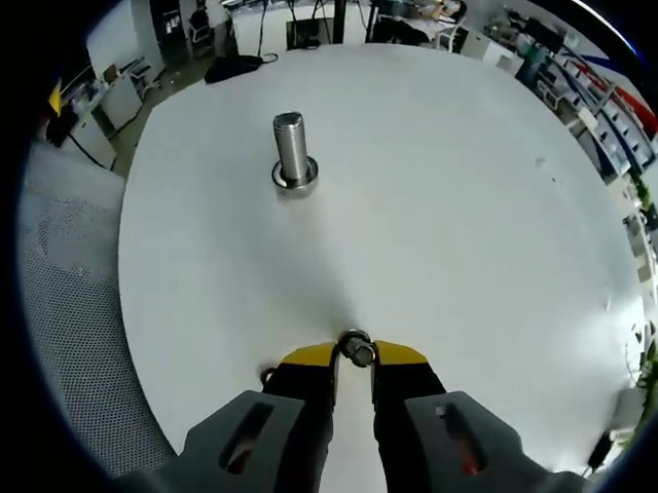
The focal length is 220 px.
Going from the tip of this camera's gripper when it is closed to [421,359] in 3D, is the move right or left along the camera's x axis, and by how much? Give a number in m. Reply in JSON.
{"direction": "right", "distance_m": 0.022}

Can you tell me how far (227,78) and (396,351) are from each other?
441 mm

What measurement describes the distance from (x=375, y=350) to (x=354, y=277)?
0.184 ft

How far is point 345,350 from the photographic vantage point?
0.117m

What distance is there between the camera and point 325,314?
0.437 feet

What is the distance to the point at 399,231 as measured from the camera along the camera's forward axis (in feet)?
0.519

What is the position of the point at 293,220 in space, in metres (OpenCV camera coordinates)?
(-0.038, -0.019, 0.156)

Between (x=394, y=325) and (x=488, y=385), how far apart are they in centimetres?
10.1

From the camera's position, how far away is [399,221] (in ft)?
0.530

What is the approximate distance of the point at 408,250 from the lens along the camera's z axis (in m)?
0.153

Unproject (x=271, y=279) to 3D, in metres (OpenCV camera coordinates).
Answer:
(-0.049, 0.022, 0.139)

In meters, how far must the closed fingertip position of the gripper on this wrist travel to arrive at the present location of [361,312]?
0.015

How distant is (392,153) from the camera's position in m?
0.188

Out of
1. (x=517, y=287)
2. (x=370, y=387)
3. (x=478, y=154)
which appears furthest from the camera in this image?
(x=478, y=154)

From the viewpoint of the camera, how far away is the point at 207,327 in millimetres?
122

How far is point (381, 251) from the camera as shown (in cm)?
15.2

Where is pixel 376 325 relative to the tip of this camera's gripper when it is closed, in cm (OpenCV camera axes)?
(0.9, -0.5, 0.5)

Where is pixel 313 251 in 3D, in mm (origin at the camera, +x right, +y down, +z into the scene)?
(-22, 3, 148)

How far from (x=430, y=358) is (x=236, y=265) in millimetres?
149

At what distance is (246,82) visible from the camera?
0.240m

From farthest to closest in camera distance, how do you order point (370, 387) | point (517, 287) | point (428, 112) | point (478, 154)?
point (428, 112) → point (478, 154) → point (517, 287) → point (370, 387)

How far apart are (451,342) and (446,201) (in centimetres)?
11.6

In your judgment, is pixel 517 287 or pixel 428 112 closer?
pixel 517 287

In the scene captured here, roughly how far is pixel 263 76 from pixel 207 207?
0.253m

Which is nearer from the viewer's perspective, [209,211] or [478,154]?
[209,211]

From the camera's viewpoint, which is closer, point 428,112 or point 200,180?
point 200,180

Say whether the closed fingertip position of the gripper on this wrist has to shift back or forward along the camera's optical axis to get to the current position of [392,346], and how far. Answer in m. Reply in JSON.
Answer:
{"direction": "back", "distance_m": 0.028}
